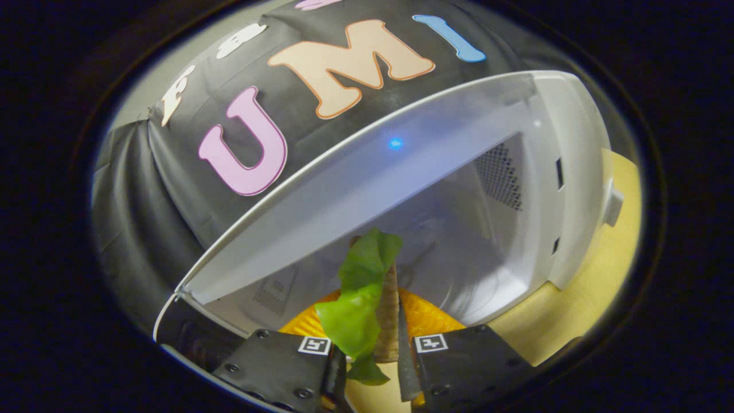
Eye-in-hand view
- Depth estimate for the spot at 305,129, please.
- The camera is 401 millimeters from the spot at 305,129.
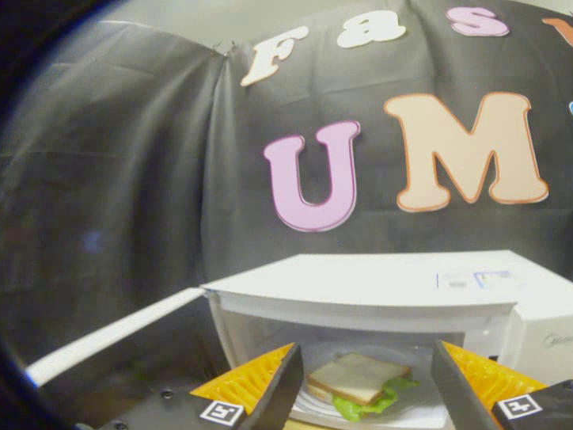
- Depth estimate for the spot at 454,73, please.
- The camera is 474 millimeters from the spot at 454,73.
